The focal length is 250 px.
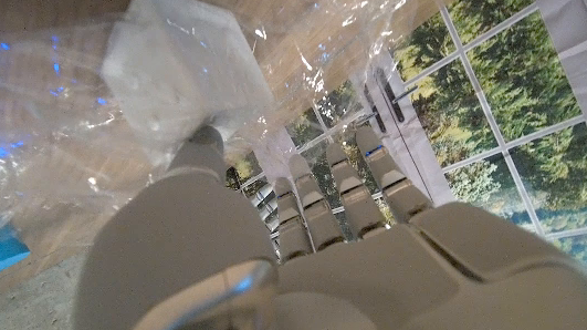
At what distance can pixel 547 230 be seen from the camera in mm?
480

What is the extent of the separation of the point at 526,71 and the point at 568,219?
27.9cm

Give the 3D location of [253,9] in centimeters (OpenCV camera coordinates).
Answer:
(-2.4, -8.7, 15.8)

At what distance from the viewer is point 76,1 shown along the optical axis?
95 millimetres

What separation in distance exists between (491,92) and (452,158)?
0.136 meters

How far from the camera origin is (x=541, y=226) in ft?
1.587

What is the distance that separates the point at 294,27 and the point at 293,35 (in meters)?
0.014

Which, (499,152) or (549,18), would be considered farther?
(499,152)

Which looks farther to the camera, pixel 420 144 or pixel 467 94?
pixel 420 144

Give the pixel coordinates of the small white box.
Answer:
[178, 71]

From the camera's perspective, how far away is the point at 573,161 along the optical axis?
436 mm

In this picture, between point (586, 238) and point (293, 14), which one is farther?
point (586, 238)

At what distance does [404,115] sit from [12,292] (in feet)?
3.155

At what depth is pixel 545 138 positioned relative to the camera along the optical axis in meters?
0.452

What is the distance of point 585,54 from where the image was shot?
404 mm

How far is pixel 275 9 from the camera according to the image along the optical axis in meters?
0.172

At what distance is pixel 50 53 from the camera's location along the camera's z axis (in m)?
0.107

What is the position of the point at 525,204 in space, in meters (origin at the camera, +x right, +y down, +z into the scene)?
(0.480, 0.075, 0.490)
